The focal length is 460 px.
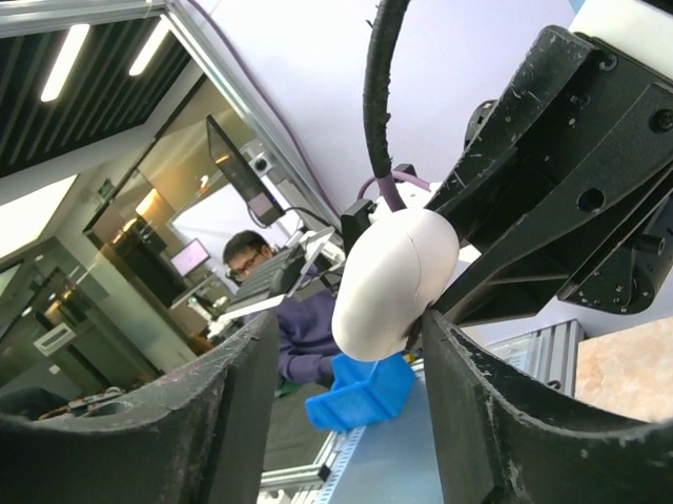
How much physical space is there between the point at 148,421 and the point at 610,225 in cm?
17.0

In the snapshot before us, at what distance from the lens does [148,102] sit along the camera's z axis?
4478 mm

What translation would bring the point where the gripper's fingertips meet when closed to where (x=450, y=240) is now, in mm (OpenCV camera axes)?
(30, -25, -11)

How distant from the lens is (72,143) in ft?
13.65

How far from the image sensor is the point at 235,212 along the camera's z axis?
3.94 meters

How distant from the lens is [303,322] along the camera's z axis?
2.00m

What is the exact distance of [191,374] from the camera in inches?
3.63

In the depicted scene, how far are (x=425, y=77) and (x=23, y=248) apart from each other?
5.69 meters

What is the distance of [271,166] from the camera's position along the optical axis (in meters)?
0.92

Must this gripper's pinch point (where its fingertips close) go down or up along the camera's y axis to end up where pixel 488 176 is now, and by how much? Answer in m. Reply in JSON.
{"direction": "up", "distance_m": 0.050}

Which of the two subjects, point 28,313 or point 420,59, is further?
point 28,313

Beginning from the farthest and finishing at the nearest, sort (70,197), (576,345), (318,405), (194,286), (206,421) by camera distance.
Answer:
(70,197) > (194,286) > (318,405) > (576,345) > (206,421)

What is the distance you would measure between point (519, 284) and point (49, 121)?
4.19m

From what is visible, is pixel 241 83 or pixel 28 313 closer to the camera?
pixel 241 83

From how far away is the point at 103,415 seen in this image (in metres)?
0.07

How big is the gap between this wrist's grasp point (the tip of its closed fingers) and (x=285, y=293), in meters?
0.71

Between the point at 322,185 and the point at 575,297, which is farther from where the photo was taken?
the point at 322,185

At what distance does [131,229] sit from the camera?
4.88 m

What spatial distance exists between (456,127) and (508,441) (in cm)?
71.7

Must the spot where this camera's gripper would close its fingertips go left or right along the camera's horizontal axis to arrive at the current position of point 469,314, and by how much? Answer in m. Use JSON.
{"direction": "right", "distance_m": 0.049}

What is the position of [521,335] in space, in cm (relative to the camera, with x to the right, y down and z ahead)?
(36.8, 16.6, 88.2)

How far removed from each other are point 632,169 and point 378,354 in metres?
0.10

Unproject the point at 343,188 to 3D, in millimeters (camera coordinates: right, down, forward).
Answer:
(15, -125, 900)

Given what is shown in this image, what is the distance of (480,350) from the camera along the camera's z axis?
0.341 ft

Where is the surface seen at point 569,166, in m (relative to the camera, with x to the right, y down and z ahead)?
(0.094, -0.034, 0.177)

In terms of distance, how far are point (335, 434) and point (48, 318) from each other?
522.1cm

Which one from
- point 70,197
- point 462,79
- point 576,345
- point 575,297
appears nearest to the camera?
point 575,297
